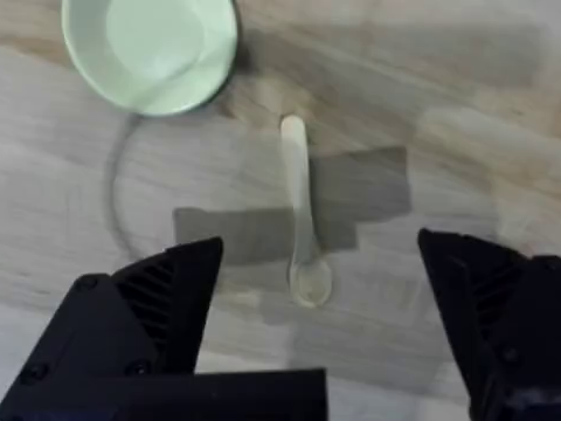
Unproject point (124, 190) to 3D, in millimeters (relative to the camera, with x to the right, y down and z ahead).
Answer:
(-83, -11, 237)

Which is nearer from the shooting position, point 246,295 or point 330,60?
point 330,60

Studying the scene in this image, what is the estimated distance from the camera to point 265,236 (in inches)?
9.71

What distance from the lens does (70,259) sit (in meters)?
0.247

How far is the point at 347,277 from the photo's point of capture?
25.5 centimetres

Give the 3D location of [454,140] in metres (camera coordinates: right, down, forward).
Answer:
(0.098, -0.040, 0.235)

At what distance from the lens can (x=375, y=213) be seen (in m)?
0.245

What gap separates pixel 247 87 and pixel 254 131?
23 millimetres

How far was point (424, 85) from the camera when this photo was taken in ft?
0.742

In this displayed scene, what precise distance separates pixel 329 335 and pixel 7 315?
18.4 cm

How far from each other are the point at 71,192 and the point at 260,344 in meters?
0.137

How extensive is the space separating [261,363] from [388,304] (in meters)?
0.087

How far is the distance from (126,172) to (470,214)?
196mm

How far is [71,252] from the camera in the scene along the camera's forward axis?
0.807 feet

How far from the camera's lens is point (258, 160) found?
0.235m

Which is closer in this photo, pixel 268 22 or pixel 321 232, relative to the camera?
pixel 268 22

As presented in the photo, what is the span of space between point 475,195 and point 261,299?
0.141 meters

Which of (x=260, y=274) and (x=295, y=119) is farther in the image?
(x=260, y=274)

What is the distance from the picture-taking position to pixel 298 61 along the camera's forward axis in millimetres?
221

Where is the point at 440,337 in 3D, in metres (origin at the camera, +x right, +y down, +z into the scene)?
(0.103, 0.082, 0.268)

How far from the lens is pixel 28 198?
0.779 feet
